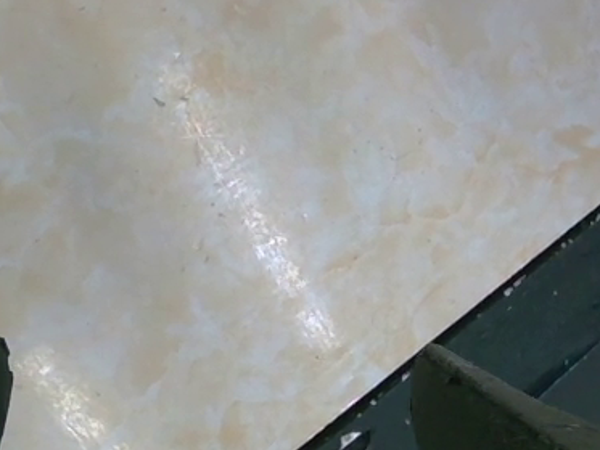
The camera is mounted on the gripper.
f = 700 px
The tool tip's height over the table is 6 in.
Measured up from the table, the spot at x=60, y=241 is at 0 in.
